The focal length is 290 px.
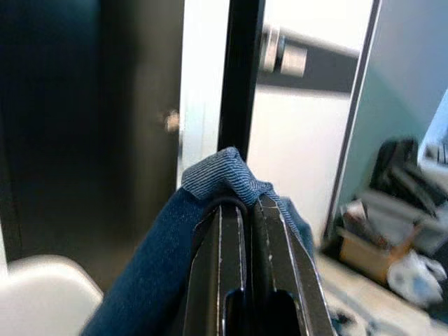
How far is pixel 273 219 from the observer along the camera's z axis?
84mm

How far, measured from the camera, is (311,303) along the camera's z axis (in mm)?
61

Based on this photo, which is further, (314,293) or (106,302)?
(106,302)

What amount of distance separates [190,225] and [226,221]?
2.4cm

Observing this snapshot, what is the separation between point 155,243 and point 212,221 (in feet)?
0.09

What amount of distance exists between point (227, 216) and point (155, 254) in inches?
1.35

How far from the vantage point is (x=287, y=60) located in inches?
45.59

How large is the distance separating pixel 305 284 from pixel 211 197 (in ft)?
0.15

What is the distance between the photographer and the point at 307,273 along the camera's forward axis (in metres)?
0.07

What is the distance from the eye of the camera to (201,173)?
99mm

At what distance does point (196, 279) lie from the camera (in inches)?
2.66

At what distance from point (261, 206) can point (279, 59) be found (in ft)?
3.77

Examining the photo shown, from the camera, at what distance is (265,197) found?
0.10 metres

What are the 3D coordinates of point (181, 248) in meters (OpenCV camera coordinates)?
(-0.016, 0.029, 0.102)

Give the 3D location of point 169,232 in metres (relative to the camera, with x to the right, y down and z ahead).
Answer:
(-0.020, 0.023, 0.102)

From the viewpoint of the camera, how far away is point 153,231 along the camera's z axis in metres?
0.11

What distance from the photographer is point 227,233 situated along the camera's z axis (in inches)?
3.01

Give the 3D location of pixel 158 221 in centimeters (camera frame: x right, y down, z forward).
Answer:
(-2.5, 2.0, 10.7)

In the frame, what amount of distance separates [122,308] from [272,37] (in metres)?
1.14
